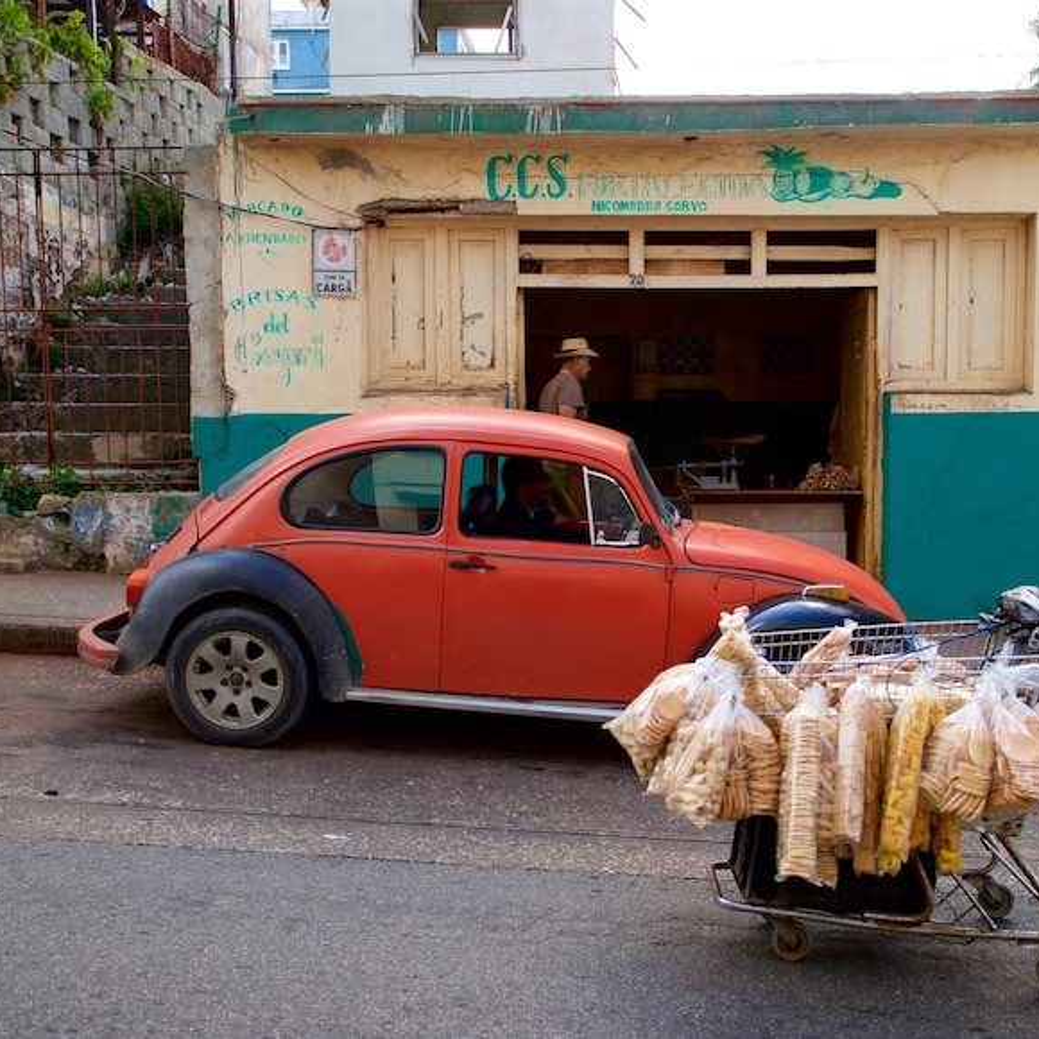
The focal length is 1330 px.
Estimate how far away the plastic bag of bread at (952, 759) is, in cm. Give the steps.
Opposite edges: (973, 695), (948, 817)
Physical span ≈ 33.2 cm
Span in pixels = √((973 − 948)² + (817 − 695)²) = 125 px
Distance from the camera = focal length × physical span ÷ span in pixels = 1330 × 33.2 ÷ 125 = 353.2 cm
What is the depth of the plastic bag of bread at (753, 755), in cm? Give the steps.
Opposite edges: (746, 707), (727, 819)
Physical span ≈ 31.6 cm
Span in pixels = √((746 − 727)² + (819 − 707)²) = 114 px
Distance from the camera = focal length × physical span ÷ span in pixels = 1330 × 31.6 ÷ 114 = 368.7 cm
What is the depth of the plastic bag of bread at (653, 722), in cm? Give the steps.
Opposite edges: (701, 664), (637, 777)
Physical span ≈ 36.7 cm
Span in pixels = √((701 − 637)² + (777 − 664)²) = 130 px
Distance from the camera = focal length × physical span ÷ span in pixels = 1330 × 36.7 ÷ 130 = 375.5 cm
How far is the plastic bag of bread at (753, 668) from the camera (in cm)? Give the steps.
Opposite edges: (720, 616), (784, 714)
Physical span ≈ 33.7 cm
Span in pixels = √((784 − 720)² + (714 − 616)²) = 117 px
Distance from the camera = focal length × physical span ÷ span in pixels = 1330 × 33.7 ÷ 117 = 383.1 cm
